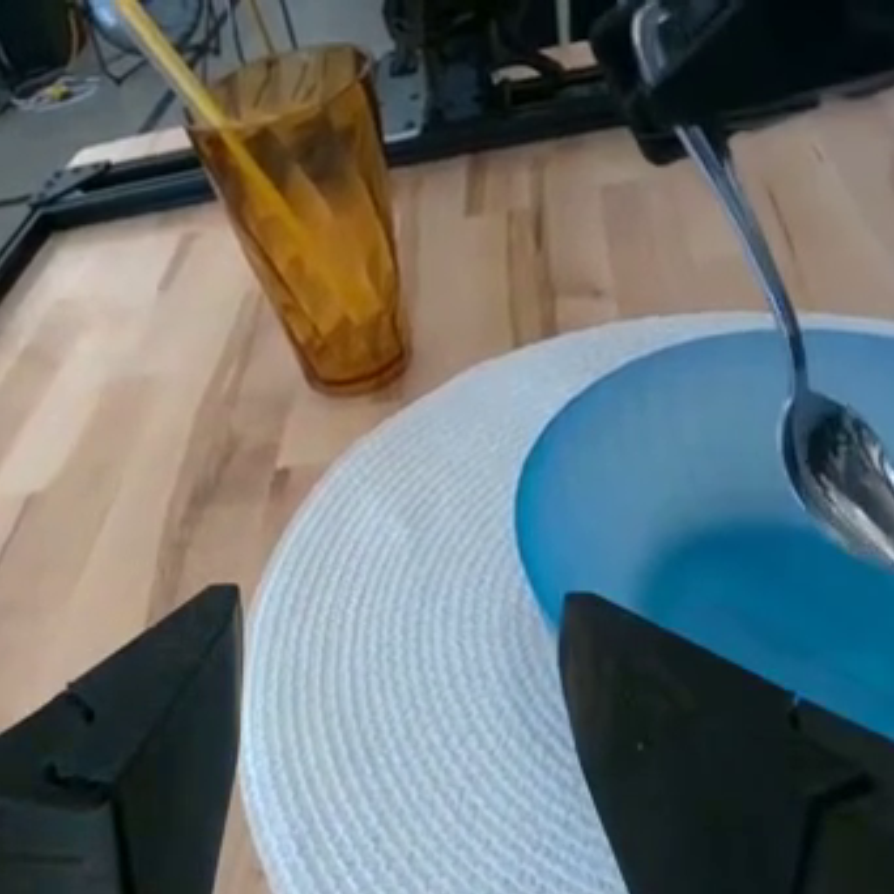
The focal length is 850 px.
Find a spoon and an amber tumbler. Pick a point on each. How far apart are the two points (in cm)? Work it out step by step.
Spoon: at (843, 479), depth ≈ 28.9 cm
Amber tumbler: at (309, 213), depth ≈ 39.8 cm
Difference across the image ≈ 22.5 cm
Depth difference = 39.8 - 28.9 = 10.9 cm
Total distance = sqrt(difference across the image^2 + depth difference^2) = sqrt(22.5^2 + 10.9^2) = 25.0 cm
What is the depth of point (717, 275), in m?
0.47
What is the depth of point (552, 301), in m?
0.49
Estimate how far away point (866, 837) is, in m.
0.05
